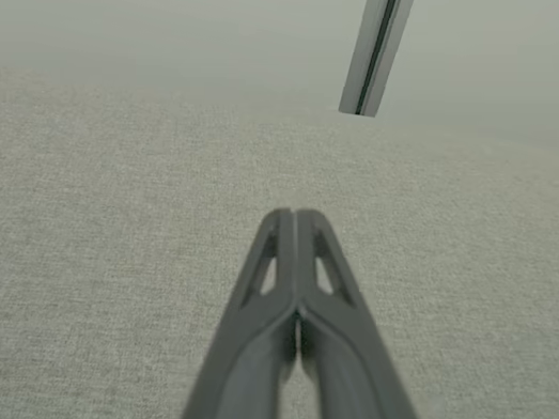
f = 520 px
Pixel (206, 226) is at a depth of 0.303 metres.
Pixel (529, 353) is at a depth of 0.267 metres.
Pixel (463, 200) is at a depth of 0.383 metres.
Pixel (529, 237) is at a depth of 0.355 metres.
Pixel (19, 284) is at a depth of 0.248 metres.
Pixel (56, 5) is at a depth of 0.738 metres.
